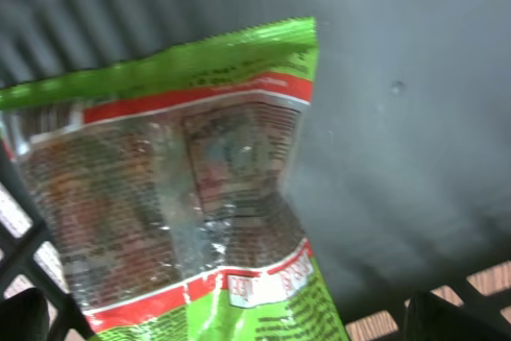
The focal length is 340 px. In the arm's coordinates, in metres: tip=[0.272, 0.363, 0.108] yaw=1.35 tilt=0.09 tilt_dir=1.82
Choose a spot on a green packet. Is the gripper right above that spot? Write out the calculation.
Green packet: at (223, 90)
Where the gripper would land: (211, 239)
Gap right in the image ≈ 0.006 m
Gap up in the image ≈ 0.052 m
Image right, in the arm's axes = (cos(yaw), sin(yaw)) = (cos(1.35), sin(1.35)) = (0.219, 0.976)
Image up, in the arm's axes = (-sin(yaw), cos(yaw)) = (-0.976, 0.219)
Move = gap right × image right + gap up × image up = 0.006 × (0.219, 0.976) + 0.052 × (-0.976, 0.219) = (-0.049, 0.017) m
Goal = tip + move = (0.272, 0.363) + (-0.049, 0.017) = (0.223, 0.380) m
Distance to move = √((-0.049)² + 0.017²) = 0.052 m
Lined up (within 0.02 m)? 0.052 ≥ 0.02, so no
